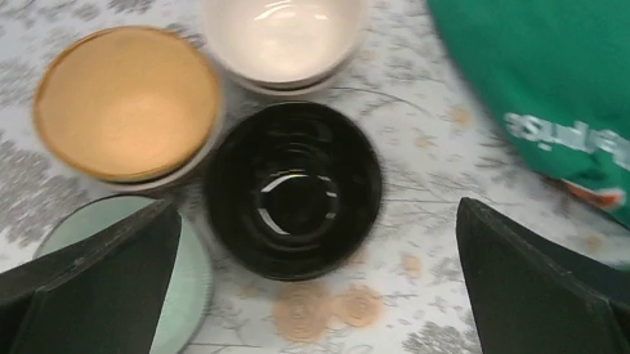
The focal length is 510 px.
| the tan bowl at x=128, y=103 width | 11.3cm |
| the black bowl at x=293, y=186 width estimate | 10.9cm |
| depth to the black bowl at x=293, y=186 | 35.5cm |
